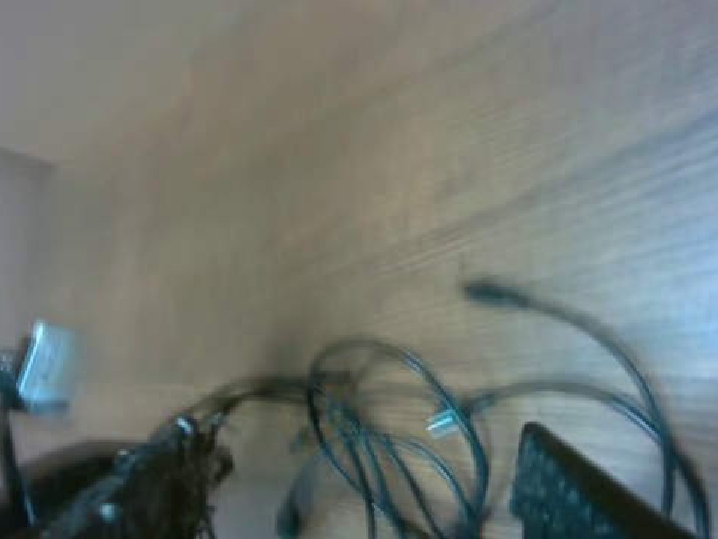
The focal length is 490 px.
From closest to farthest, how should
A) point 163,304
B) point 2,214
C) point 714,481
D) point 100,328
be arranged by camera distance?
point 714,481, point 163,304, point 100,328, point 2,214

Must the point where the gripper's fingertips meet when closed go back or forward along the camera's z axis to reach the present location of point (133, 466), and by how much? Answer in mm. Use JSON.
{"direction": "back", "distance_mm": 23}

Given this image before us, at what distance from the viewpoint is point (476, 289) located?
0.957 ft

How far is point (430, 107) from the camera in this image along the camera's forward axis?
338 mm

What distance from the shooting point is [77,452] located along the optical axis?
0.233m

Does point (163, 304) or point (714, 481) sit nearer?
point (714, 481)

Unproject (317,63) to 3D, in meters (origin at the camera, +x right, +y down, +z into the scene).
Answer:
(-0.036, -0.183, 0.430)

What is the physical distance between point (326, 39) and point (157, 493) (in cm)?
42.7

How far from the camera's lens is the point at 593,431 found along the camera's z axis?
0.237 meters

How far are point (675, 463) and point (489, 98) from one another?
8.83 inches

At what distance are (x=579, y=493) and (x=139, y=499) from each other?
0.197ft

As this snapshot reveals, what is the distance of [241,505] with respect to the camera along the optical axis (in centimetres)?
41.0

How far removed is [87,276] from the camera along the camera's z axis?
2.388 ft

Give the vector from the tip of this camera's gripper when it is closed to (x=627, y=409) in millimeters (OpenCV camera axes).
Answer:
(127, 33, 133)

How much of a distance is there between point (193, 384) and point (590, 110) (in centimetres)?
41.9

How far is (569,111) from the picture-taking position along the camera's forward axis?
0.269 m

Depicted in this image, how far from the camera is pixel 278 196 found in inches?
17.28

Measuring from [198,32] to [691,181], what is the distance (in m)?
0.499

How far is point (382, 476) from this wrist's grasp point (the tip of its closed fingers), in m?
0.245

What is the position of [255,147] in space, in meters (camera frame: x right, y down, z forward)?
(-0.102, -0.120, 0.477)

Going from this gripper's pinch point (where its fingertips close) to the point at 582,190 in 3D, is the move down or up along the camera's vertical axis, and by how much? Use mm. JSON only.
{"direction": "up", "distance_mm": 77}

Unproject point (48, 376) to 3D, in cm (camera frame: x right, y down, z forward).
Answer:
(-15.3, 5.3, 24.2)

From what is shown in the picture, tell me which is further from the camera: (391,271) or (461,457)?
(391,271)

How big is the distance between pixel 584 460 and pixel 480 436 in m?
0.215

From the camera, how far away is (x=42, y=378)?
0.238m

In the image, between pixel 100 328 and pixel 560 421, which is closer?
pixel 560 421

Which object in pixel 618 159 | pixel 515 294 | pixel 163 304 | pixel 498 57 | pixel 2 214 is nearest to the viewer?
pixel 618 159
